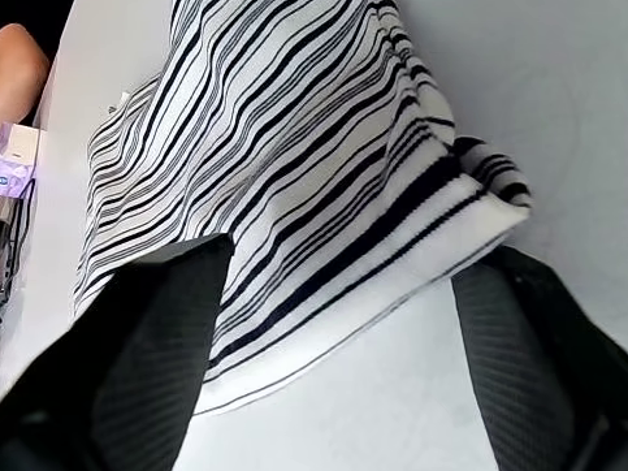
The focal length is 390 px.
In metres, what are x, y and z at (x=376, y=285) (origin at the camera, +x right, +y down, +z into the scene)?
(0.016, 0.013, 0.098)

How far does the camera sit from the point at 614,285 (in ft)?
0.254

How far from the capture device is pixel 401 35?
0.124 meters

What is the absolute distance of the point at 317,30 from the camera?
15.2cm

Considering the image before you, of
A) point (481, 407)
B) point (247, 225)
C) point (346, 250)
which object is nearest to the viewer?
point (481, 407)

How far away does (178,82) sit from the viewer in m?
0.223

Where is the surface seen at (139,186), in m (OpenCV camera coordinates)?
(-0.104, -0.030, 0.249)

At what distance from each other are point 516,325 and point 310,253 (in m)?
0.067

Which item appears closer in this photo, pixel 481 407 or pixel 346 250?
pixel 481 407

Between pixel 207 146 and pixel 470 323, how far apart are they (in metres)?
0.154

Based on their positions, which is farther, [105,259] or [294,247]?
[105,259]

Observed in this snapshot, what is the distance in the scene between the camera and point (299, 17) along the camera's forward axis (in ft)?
0.526

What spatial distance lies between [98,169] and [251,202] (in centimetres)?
21.3

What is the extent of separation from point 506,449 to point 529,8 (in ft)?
0.345

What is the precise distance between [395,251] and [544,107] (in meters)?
0.051

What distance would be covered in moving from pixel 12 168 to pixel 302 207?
62.1 cm

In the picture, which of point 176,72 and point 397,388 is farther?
point 176,72

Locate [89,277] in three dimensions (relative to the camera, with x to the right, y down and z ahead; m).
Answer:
(-0.152, 0.029, 0.285)

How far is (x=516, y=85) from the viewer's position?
0.315ft

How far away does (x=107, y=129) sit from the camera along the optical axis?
1.047 ft

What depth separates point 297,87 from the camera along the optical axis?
0.152 metres

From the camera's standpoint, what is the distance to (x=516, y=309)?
0.201 ft

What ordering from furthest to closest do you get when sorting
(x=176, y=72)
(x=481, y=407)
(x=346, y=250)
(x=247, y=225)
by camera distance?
(x=176, y=72)
(x=247, y=225)
(x=346, y=250)
(x=481, y=407)
